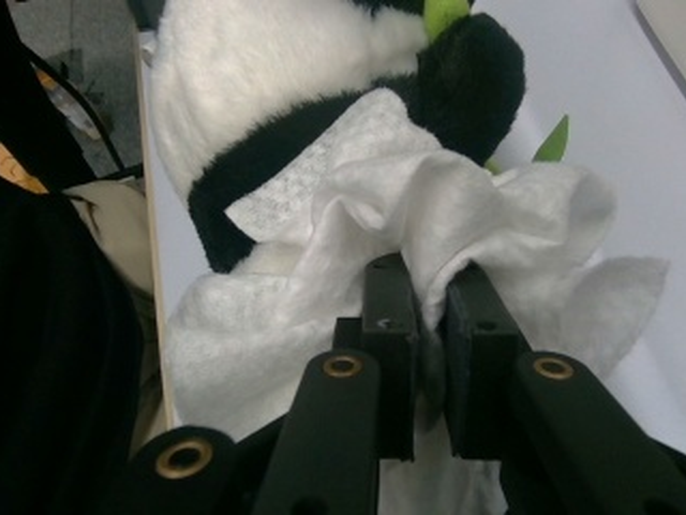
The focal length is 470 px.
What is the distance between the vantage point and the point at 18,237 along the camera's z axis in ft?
1.101

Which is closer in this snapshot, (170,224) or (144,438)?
(170,224)

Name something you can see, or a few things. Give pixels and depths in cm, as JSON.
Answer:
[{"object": "wipe", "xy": [431, 230], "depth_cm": 9.2}]

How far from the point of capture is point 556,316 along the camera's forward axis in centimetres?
9.8

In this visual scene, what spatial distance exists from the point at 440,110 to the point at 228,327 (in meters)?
0.072

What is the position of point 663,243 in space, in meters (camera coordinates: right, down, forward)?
(0.159, -0.007, 0.221)

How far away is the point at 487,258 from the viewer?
0.306 ft

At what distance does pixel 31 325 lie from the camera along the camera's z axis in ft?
1.029

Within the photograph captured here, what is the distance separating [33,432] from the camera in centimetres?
29.7

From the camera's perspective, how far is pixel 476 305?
81 millimetres

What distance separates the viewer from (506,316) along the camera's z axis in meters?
0.077

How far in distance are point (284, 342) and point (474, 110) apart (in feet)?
0.241

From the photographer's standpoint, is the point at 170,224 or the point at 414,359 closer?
the point at 414,359

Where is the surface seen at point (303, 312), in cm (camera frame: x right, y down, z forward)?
(-0.8, 1.2, 9.9)

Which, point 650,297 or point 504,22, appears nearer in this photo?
point 650,297

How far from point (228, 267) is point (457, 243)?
7.6 cm

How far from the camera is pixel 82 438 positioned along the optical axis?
0.319 meters

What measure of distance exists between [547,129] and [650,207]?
0.227 ft
